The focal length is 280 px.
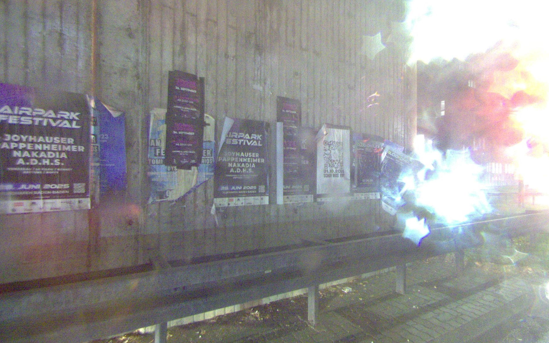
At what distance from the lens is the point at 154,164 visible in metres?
2.44

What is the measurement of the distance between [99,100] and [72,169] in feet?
1.83

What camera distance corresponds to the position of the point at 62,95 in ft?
6.86

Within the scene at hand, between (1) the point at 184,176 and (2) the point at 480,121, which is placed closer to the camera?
(1) the point at 184,176

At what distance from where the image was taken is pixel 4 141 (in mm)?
1919

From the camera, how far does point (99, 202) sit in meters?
2.22

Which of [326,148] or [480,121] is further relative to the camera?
[480,121]

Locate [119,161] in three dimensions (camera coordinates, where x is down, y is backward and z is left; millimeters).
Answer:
(-80, -2328, 1261)

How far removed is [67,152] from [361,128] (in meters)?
3.17

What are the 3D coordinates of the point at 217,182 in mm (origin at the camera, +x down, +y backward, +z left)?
(101, -2708, 542)

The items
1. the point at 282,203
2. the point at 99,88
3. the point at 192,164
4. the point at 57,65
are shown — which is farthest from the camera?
the point at 282,203

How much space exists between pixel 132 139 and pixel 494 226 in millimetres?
4545

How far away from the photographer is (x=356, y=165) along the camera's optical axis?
12.3ft

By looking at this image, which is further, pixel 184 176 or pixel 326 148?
pixel 326 148

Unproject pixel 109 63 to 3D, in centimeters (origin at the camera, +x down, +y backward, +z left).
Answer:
(-83, -230, 132)

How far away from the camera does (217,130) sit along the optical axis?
8.92 ft

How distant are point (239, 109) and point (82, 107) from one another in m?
1.31

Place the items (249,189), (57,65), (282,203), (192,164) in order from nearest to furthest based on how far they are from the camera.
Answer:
(57,65) → (192,164) → (249,189) → (282,203)

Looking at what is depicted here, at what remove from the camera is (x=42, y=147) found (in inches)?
80.0

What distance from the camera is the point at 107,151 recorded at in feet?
7.55

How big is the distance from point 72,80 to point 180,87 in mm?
778

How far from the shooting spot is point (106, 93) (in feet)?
7.48

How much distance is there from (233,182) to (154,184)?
712mm
